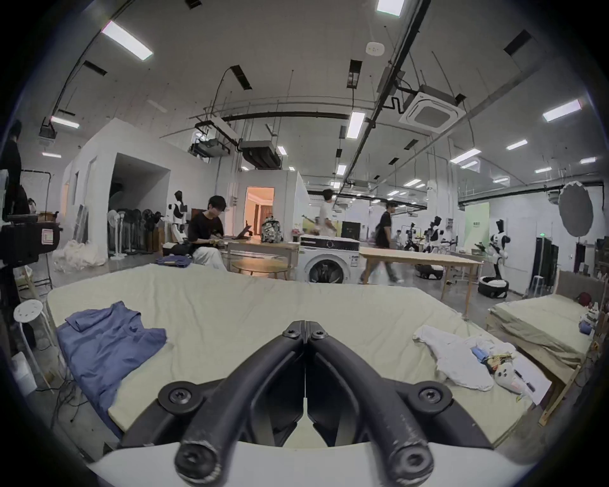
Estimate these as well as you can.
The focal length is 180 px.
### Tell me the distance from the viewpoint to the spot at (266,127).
It's about 670.0 centimeters away.

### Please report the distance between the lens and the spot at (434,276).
About 356.8 centimeters.

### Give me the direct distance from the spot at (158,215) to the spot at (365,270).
Around 474.8 centimeters, point to point.

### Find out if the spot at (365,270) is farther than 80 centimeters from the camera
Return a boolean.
true

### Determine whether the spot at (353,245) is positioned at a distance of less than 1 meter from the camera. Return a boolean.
false

